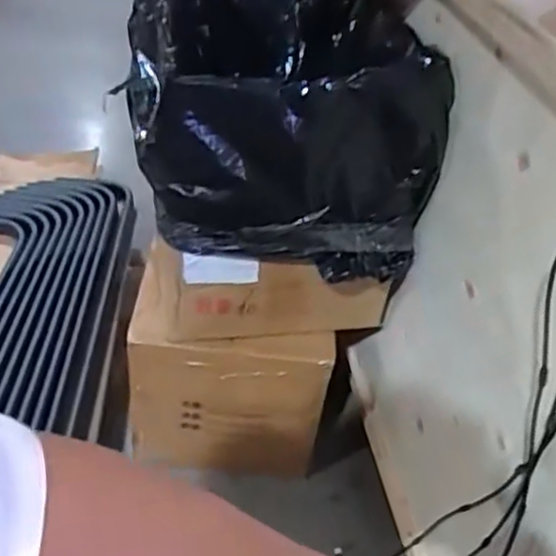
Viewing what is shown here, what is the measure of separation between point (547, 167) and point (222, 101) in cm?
34.3

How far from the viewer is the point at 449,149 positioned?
0.86m

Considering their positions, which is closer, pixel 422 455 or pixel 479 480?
pixel 479 480

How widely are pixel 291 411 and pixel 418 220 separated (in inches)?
14.81

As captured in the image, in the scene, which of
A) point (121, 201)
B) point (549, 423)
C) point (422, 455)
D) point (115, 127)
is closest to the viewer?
point (549, 423)

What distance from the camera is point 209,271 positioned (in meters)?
0.93

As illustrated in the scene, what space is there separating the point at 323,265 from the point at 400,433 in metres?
0.34

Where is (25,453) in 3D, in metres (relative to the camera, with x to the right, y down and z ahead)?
(-0.097, 0.067, 0.259)

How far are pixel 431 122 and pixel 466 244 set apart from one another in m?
0.16

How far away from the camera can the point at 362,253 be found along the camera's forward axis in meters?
0.93

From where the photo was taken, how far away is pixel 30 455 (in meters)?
0.26

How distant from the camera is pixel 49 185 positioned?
1.55m

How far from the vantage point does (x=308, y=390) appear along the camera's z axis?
1.06m

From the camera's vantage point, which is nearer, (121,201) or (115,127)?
(121,201)

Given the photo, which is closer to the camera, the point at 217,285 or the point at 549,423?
the point at 549,423

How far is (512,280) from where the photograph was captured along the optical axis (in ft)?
2.51

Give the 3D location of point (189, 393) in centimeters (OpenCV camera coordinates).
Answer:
(-14.0, 18.3, 107.1)

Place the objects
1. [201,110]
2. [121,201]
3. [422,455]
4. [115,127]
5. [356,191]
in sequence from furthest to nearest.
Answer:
[115,127] → [121,201] → [422,455] → [356,191] → [201,110]

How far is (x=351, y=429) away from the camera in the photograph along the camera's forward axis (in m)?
1.35

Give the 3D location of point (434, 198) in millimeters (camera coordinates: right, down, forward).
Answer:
(205, -104, 904)

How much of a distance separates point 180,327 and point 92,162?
0.84 metres

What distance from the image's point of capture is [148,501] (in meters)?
0.25

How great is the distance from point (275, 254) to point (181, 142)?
0.20 metres
